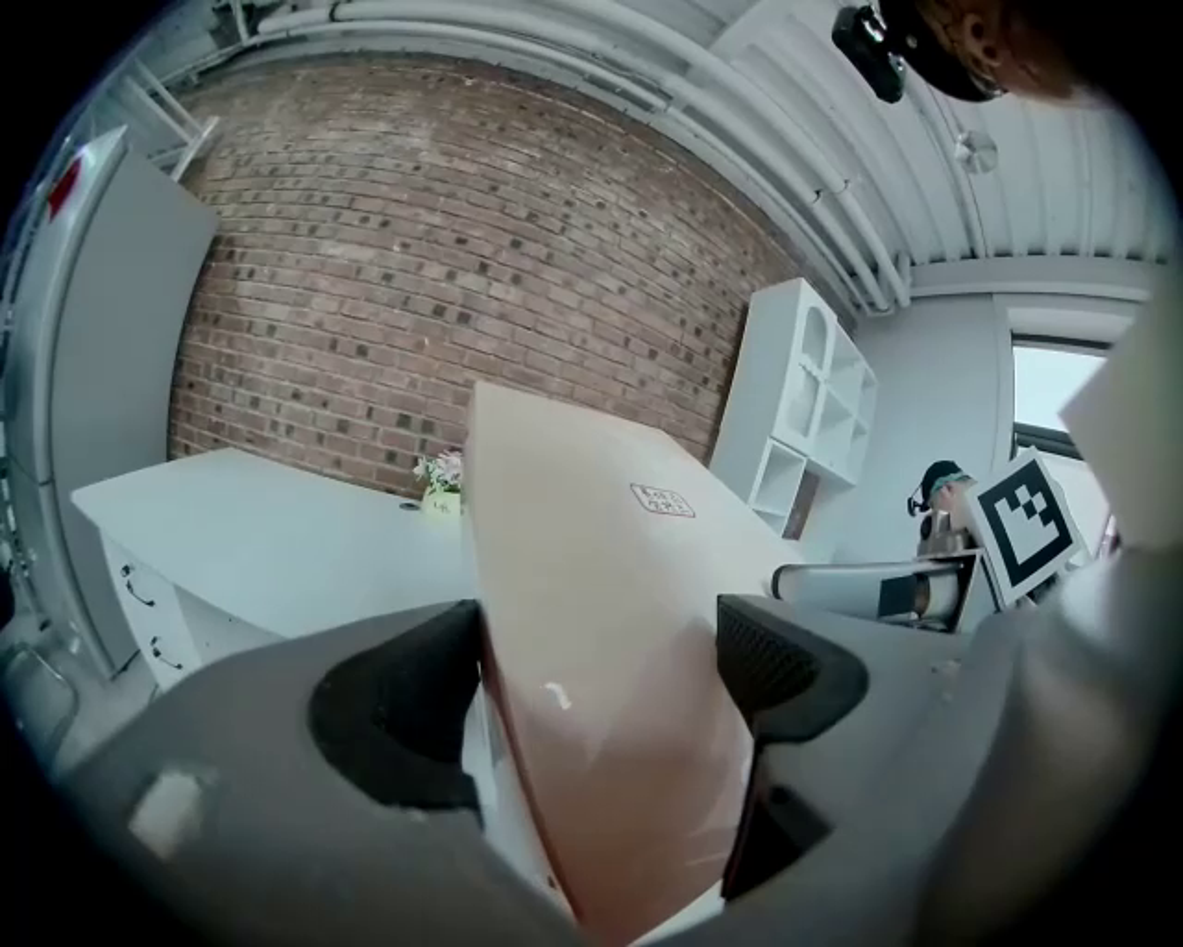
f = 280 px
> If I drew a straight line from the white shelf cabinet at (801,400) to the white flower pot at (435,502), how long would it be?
About 129.3 centimetres
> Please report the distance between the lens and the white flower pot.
About 70.2 centimetres
